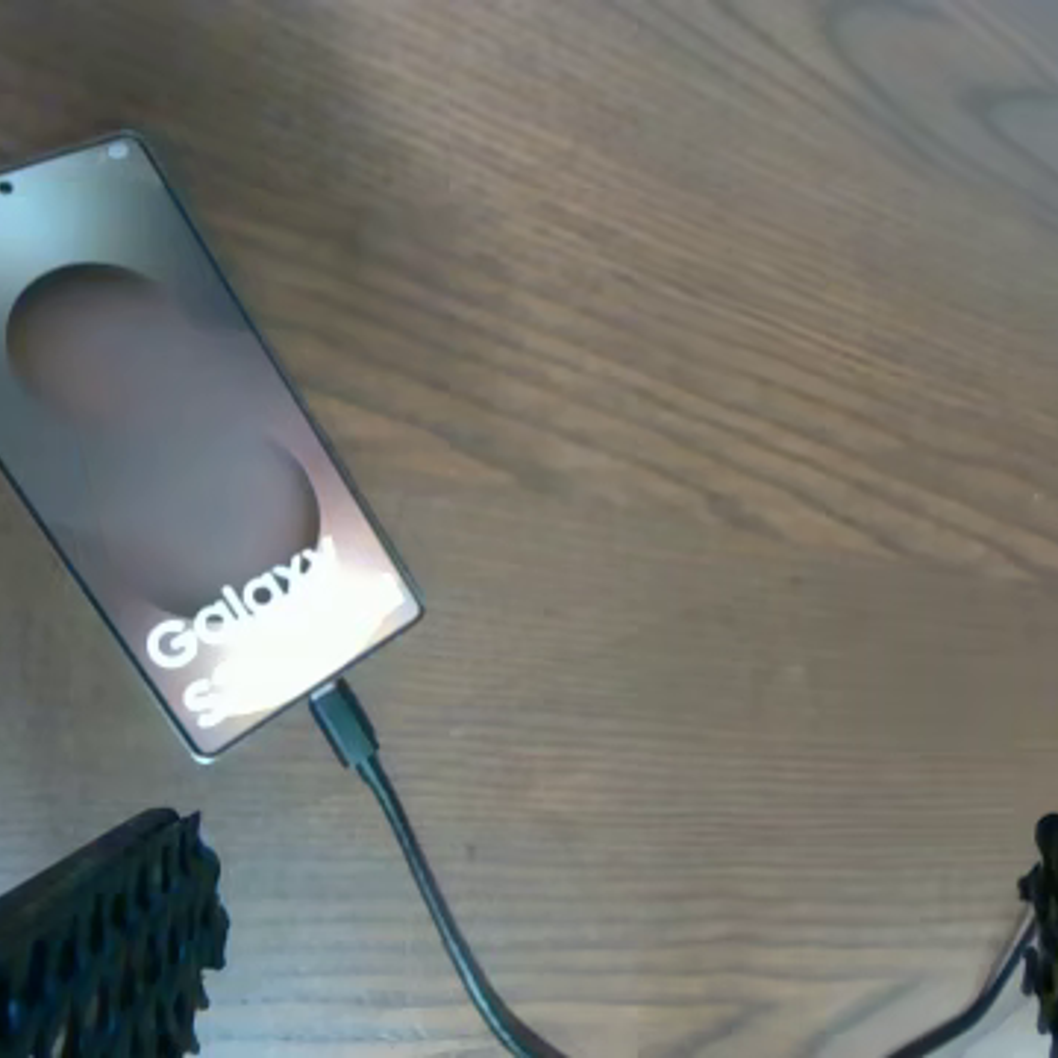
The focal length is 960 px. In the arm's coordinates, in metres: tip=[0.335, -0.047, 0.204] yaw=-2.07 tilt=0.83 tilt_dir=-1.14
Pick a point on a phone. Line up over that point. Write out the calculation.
Phone: pixel (45, 277)
Spot straight below the gripper: (230, 755)
Gap right in the image ≈ -0.059 m
Gap up in the image ≈ 0.125 m
Image right, in the arm's axes = (cos(yaw), sin(yaw)) = (cos(-2.07), sin(-2.07)) = (-0.479, -0.878)
Image up, in the arm's axes = (-sin(yaw), cos(yaw)) = (0.878, -0.479)
Move = gap right * image right + gap up * image up = -0.059 * (-0.479, -0.878) + 0.125 * (0.878, -0.479) = (0.138, -0.008) m
Target = tip + move = (0.335, -0.047) + (0.138, -0.008) = (0.473, -0.055) m
Length of the move = sqrt(0.138^2 + (-0.008)^2) = 0.138 m
Lined up before the move (within 0.02 m)? 0.138 >= 0.02, so no
